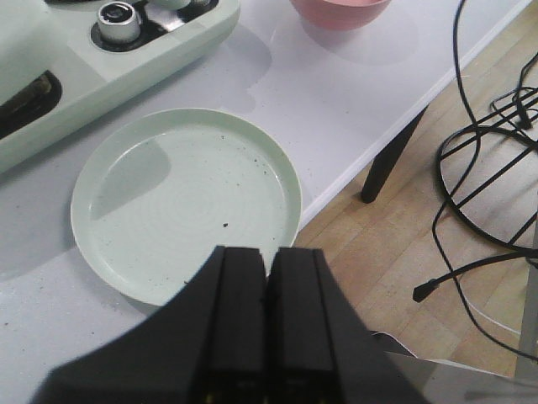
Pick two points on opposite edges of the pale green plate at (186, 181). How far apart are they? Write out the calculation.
Physical size ≈ 18.2 cm
Opposite edges: (75, 236), (291, 164)
Apparent size = sqrt((291 - 75)^2 + (236 - 164)^2) = 228 px
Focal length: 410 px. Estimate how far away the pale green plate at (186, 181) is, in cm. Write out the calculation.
Depth = focal length * physical size / apparent size = 410 * 18.2 / 228 = 32.7 cm
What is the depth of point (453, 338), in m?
1.10
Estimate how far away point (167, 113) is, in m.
0.38
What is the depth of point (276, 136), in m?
0.40
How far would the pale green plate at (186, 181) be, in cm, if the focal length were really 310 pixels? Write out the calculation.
Depth = focal length * physical size / apparent size = 310 * 18.2 / 228 = 24.7 cm
